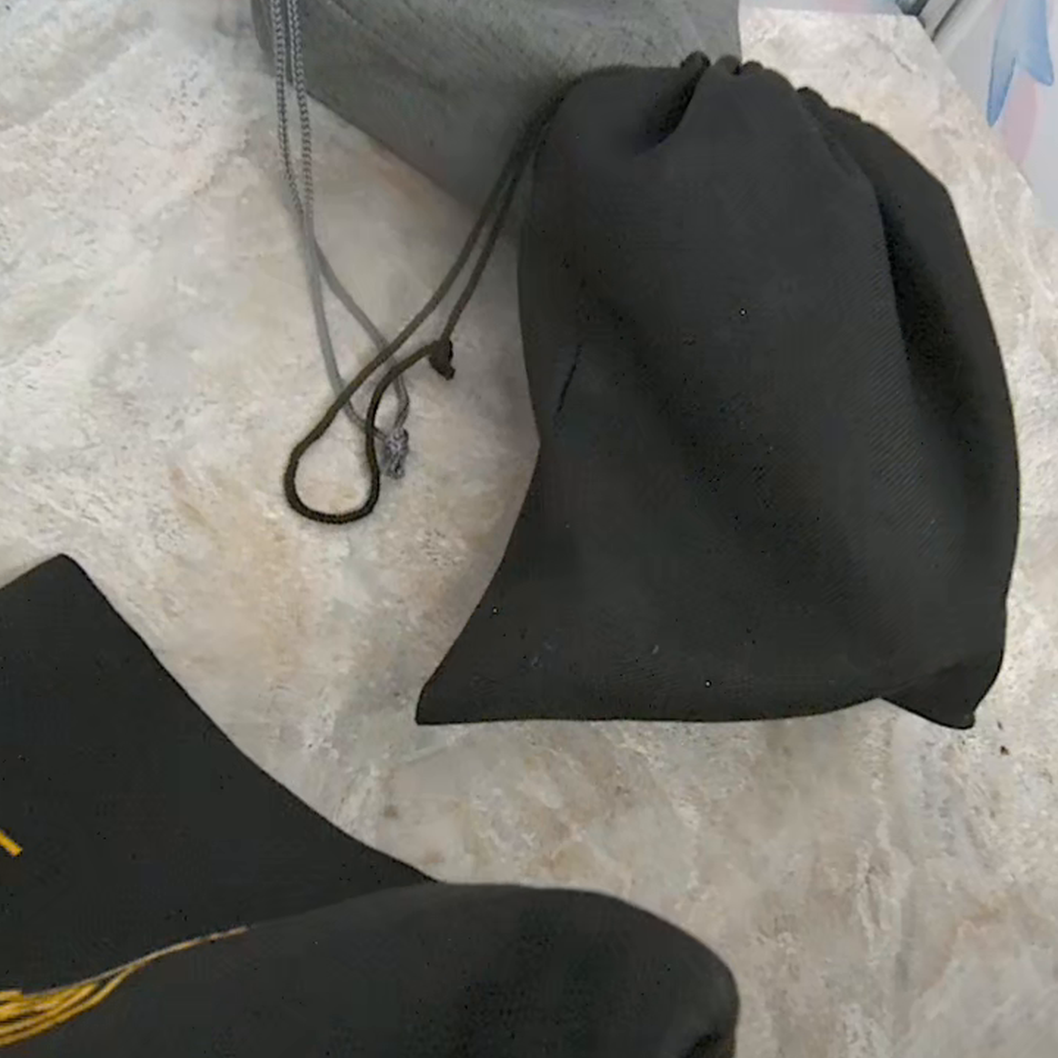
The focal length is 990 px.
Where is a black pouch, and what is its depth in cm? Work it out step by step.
Position in the image: (758, 556)
Opposite edges: (530, 386), (1015, 447)
Span in pixels = sqrt((1015 - 530)**2 + (447 - 386)**2) = 489 px
Actual span ~ 14.1 cm
Distance from the camera = focal length * actual span / span in pixels = 990 * 14.1 / 489 = 28.5 cm
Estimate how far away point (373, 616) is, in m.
0.308
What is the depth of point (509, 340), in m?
0.376
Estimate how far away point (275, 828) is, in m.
0.265
